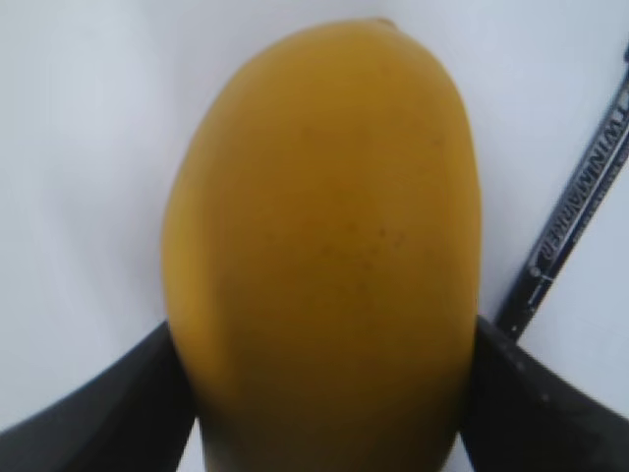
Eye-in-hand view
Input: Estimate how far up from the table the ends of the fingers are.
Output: about 0.043 metres
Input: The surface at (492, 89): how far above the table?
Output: about 0.000 metres
